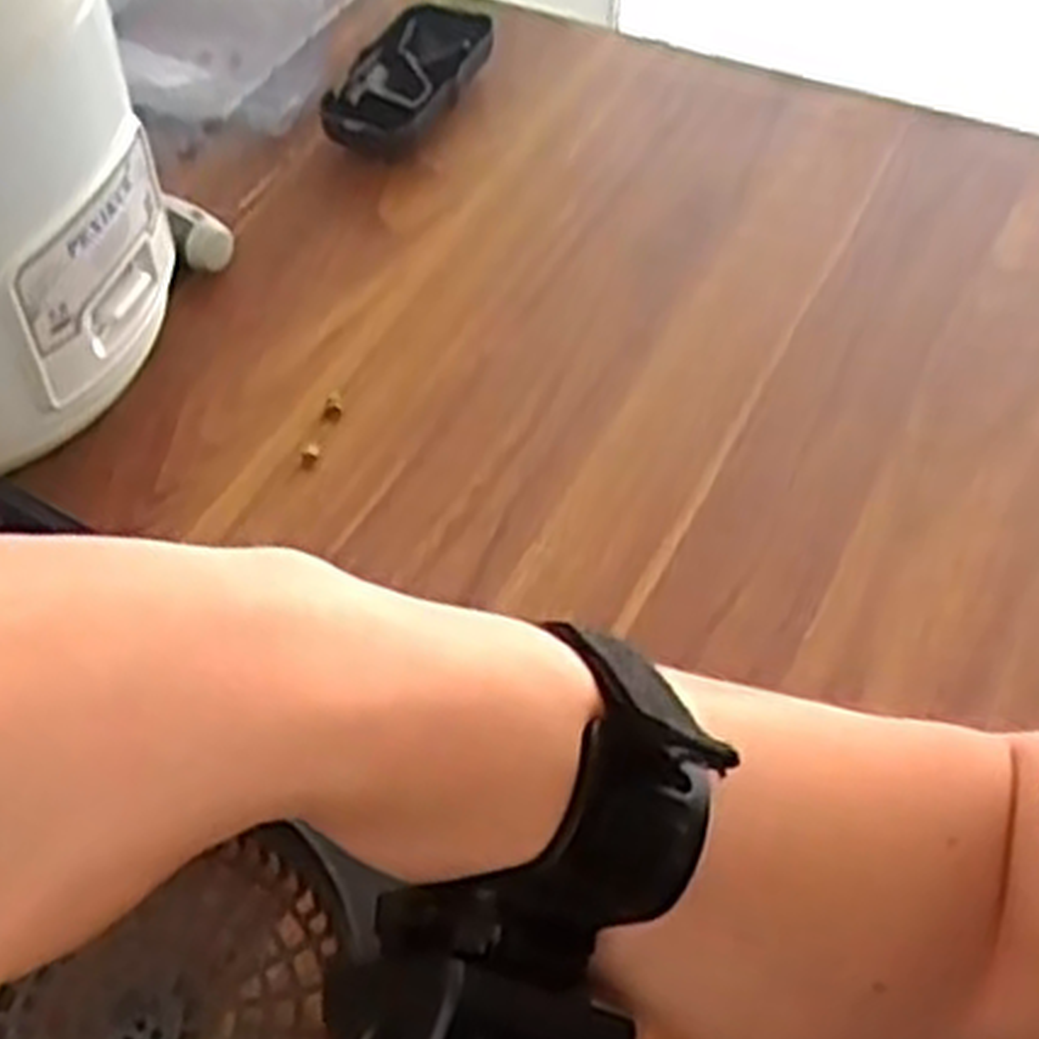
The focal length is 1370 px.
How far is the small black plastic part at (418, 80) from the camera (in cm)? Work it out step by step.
Edges: (465, 9), (348, 149)
Physical size ≈ 9.4 cm
Size in pixels = sqrt((465 - 348)^2 + (149 - 9)^2) = 182 px
Distance from the camera = focal length * physical size / size in pixels = 1370 * 9.4 / 182 = 70.8 cm
